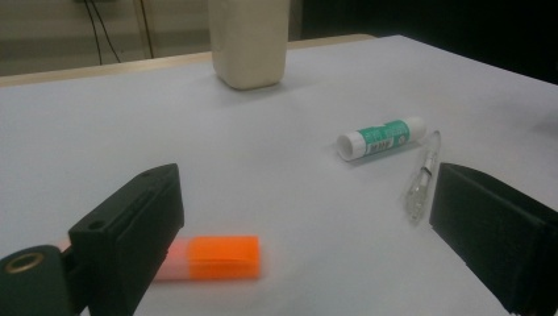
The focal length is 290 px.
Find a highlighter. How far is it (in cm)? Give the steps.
Location: (213, 257)
Edges: (207, 236), (207, 281)
Apparent size = 281 − 236 = 45 px
Real size ≈ 2.6 cm
Distance = focal length × real size / apparent size = 290 × 2.6 / 45 = 16.8 cm
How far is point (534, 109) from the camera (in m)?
0.392
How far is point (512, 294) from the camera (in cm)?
6.7
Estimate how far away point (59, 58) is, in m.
1.179
